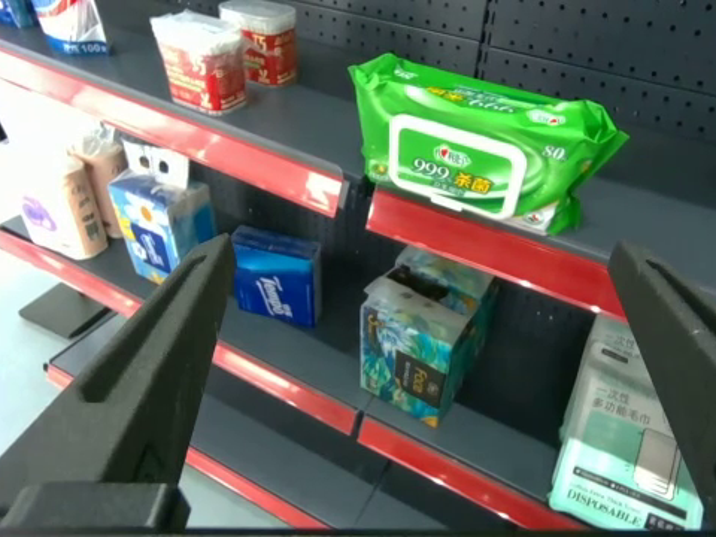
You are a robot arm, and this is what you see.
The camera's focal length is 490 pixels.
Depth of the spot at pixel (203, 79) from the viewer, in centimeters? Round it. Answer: around 53 centimeters
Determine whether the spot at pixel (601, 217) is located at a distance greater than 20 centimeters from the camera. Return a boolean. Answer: true
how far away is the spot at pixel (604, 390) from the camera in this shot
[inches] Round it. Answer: around 25 inches
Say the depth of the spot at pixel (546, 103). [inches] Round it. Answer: around 15 inches
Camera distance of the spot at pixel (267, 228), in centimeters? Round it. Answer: around 107 centimeters
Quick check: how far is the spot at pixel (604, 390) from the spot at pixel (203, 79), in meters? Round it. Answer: around 0.62 meters
